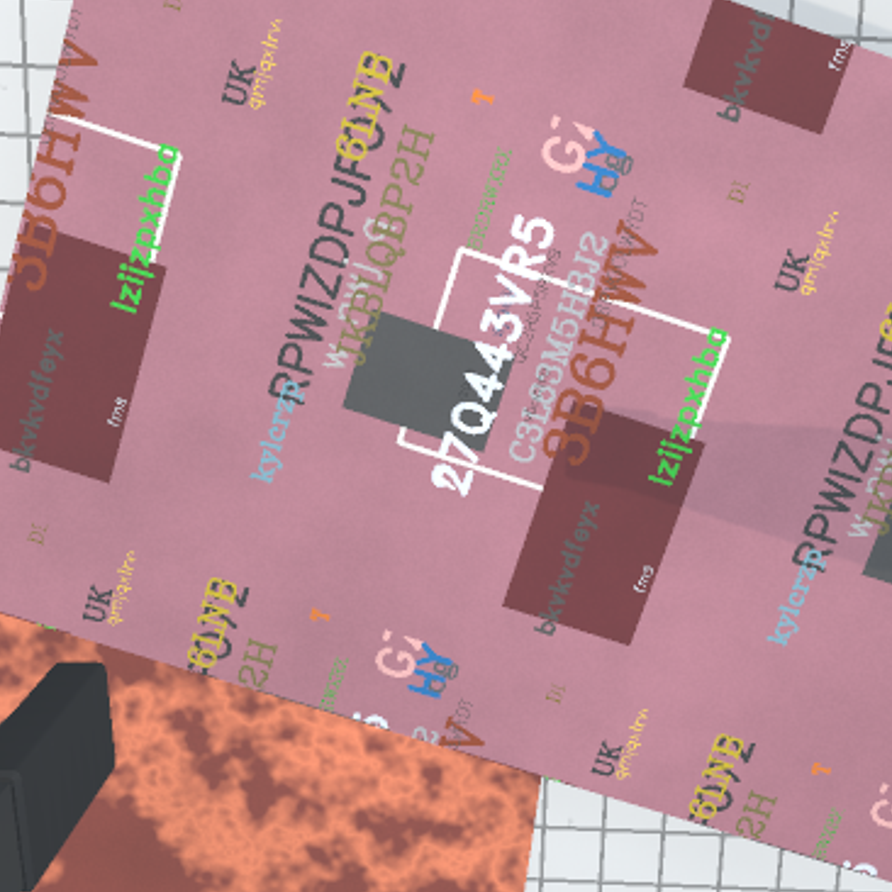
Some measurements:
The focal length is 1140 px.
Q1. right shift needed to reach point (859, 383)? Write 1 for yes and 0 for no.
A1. 1

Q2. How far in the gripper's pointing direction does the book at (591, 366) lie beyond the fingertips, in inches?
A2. Close to 4.4 inches.

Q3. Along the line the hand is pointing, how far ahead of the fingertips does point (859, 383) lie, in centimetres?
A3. Around 11.1 centimetres forward.

